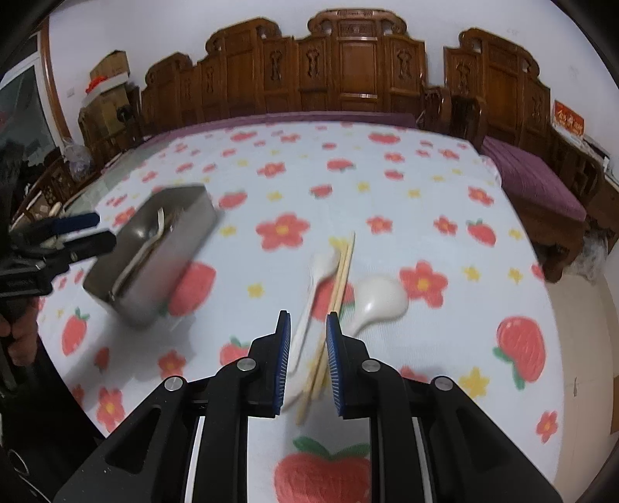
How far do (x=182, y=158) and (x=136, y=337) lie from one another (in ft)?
1.767

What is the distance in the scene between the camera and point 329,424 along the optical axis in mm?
152

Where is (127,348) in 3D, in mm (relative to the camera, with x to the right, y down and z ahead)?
(-207, 101, 202)

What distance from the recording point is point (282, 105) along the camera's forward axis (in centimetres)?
114.0

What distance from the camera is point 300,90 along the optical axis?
42.00 inches

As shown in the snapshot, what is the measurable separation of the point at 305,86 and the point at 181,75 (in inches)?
38.67

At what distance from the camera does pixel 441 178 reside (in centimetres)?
36.2

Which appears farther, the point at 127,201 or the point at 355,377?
the point at 127,201

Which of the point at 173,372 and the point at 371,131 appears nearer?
the point at 173,372

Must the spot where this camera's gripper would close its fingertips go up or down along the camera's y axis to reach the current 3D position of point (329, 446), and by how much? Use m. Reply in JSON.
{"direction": "down", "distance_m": 0.103}

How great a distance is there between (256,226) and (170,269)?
0.126 metres

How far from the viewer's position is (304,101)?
109.8 centimetres

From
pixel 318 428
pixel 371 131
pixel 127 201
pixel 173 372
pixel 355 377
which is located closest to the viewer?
pixel 355 377

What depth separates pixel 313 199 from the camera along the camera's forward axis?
0.342 m

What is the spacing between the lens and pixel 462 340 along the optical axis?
0.593 feet

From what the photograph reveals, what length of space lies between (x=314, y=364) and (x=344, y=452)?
0.264 ft

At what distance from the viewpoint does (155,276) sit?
22.2cm

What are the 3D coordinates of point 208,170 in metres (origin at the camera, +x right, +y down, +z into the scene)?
(-0.220, -0.201, 0.467)

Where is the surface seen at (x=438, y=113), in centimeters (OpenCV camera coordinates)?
(40.0, -45.2, 54.7)

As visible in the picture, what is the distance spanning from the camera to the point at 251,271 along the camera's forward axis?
262 mm

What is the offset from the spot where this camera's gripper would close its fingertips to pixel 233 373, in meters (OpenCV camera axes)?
(-0.026, 0.001, -0.059)

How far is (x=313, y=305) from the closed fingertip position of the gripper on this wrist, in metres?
0.097

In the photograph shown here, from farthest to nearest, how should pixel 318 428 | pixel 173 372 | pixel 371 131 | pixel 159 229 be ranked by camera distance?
pixel 371 131, pixel 159 229, pixel 173 372, pixel 318 428

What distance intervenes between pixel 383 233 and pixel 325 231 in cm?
7.1

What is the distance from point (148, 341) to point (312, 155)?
1.398 ft

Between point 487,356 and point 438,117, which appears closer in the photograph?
point 487,356

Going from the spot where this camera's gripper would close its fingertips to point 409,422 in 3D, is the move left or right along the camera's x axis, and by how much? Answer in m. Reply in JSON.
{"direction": "right", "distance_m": 0.026}
